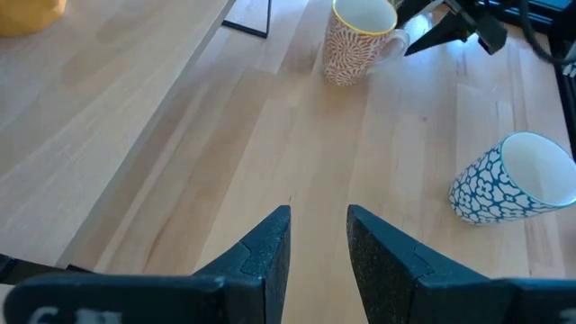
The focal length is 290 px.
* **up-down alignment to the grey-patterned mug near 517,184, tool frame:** 2in down
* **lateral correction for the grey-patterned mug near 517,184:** 8in to the right
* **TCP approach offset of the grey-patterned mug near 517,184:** 6in
